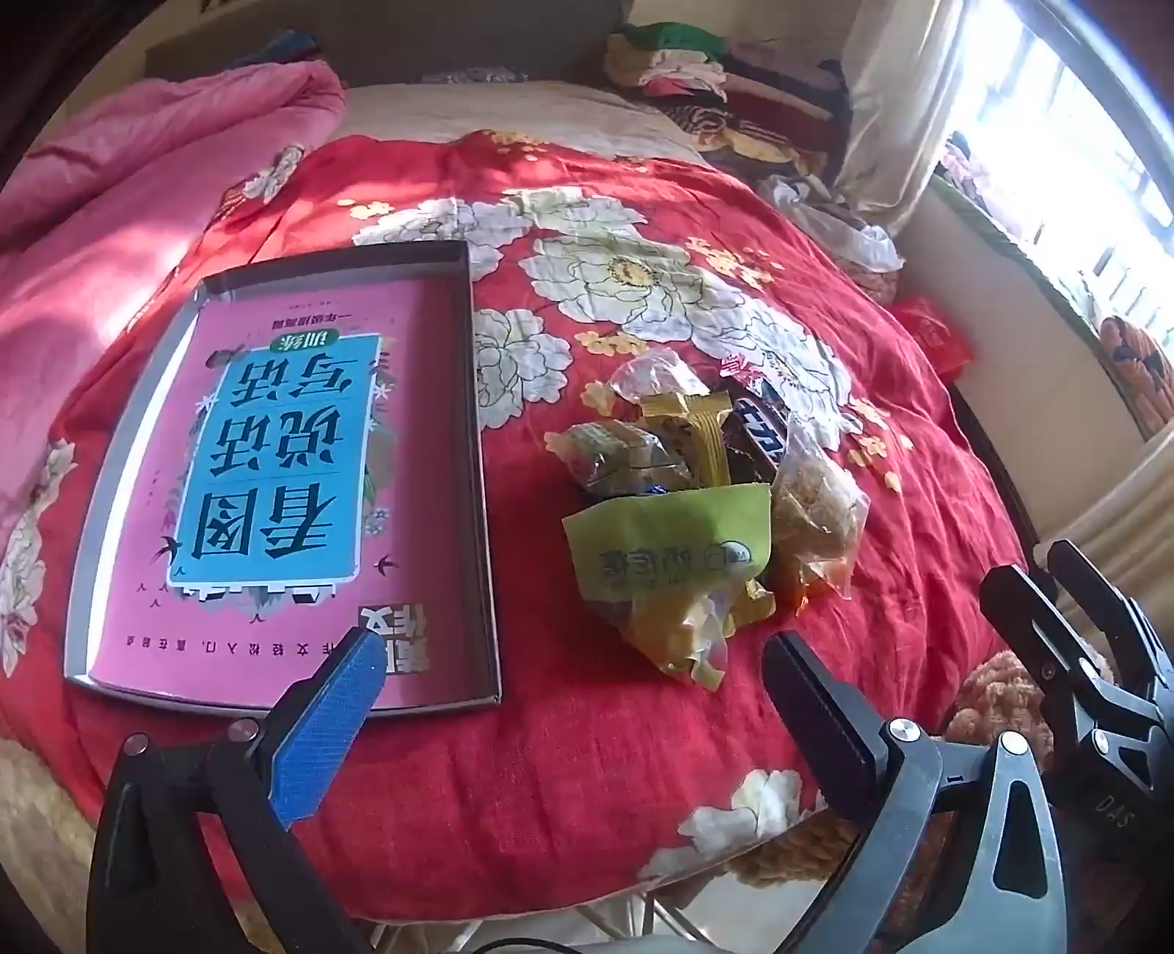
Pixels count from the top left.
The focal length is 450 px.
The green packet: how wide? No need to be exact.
Just about 38 millimeters.
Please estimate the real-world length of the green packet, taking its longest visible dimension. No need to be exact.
It's about 76 millimeters long.
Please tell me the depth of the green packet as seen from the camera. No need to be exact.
174 millimeters from the camera.
